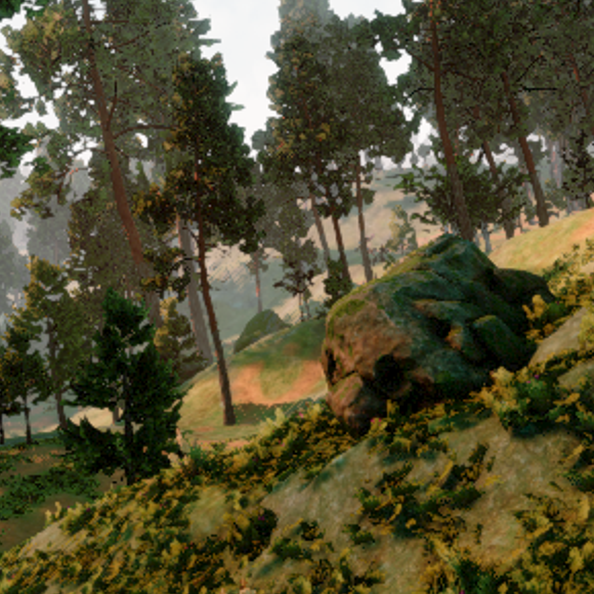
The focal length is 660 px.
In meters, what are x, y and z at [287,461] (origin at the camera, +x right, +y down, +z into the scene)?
(-0.17, 2.45, 10.86)

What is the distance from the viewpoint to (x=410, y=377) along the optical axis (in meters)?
10.2

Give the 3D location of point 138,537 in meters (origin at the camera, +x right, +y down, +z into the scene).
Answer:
(-2.40, 3.46, 10.50)

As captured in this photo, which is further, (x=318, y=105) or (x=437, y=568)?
(x=318, y=105)

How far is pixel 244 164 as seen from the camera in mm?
42749

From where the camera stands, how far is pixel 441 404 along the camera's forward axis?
938 cm

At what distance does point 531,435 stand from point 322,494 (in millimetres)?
2820

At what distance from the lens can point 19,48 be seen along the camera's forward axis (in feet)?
185

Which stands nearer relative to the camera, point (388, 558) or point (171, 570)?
point (388, 558)

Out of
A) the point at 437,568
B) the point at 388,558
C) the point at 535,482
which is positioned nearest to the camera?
the point at 437,568

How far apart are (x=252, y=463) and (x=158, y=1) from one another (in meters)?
61.3

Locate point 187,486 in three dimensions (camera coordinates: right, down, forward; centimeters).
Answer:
(-180, 294, 1129)

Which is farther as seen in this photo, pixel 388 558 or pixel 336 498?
pixel 336 498

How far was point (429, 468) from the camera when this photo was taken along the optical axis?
832cm

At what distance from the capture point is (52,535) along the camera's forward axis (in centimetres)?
1254

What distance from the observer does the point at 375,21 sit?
53.4 meters

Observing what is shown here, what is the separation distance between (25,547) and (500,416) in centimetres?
943

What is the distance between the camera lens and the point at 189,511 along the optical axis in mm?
10598

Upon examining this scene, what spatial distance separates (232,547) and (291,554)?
1343 millimetres

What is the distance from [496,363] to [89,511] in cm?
744

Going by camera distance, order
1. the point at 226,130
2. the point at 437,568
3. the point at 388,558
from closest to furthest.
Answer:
the point at 437,568, the point at 388,558, the point at 226,130

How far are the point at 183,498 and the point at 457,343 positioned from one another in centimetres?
500

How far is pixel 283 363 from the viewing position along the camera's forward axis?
5000cm
